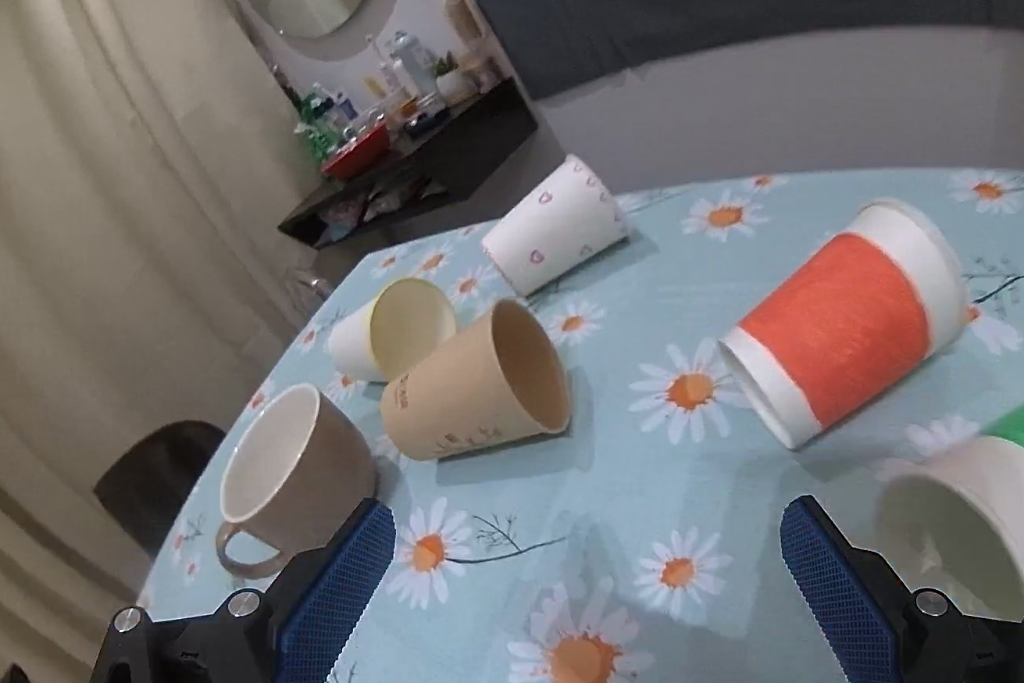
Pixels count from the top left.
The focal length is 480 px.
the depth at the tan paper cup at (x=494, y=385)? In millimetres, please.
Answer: 212mm
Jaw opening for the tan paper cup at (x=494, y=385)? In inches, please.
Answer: 2.3in
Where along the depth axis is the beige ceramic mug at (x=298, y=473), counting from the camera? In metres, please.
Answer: 0.211m
